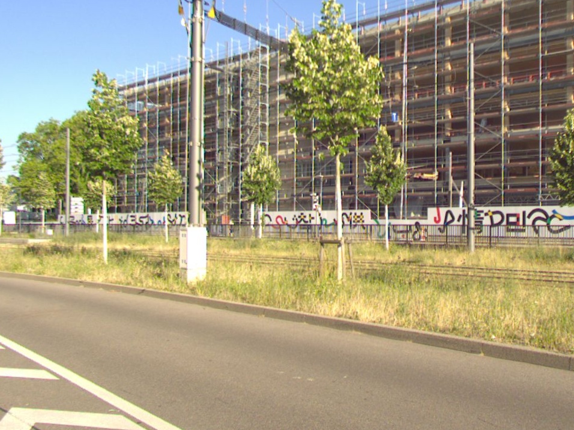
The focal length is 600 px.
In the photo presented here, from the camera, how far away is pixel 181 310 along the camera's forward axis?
34.1 ft

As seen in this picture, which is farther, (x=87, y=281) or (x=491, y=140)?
(x=491, y=140)

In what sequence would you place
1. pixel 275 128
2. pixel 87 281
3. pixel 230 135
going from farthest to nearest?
1. pixel 230 135
2. pixel 275 128
3. pixel 87 281

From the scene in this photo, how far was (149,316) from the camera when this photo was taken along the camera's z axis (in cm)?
979

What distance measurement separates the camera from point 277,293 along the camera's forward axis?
1141 centimetres

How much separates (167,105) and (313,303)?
3003 inches

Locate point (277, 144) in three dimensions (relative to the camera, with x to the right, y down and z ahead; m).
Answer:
(-0.82, -7.20, 63.88)

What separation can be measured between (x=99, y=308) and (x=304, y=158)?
175 feet

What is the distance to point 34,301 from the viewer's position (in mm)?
12304

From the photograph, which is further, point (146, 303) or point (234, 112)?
point (234, 112)

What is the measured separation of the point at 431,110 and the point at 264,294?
1834 inches

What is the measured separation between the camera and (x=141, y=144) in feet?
65.0

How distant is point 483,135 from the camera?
48.1 meters

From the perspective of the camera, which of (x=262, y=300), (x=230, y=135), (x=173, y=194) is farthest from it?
(x=230, y=135)

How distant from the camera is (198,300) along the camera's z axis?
10886 millimetres

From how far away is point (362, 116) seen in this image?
508 inches

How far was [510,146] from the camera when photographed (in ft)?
159

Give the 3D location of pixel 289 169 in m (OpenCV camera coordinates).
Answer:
(0.40, -4.76, 64.85)

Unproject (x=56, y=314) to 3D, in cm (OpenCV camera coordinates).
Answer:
(-372, 158, 1037)

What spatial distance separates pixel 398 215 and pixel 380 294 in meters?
43.5

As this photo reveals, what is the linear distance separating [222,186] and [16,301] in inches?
2399

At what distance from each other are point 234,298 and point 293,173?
5378cm

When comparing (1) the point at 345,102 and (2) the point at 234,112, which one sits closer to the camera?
(1) the point at 345,102
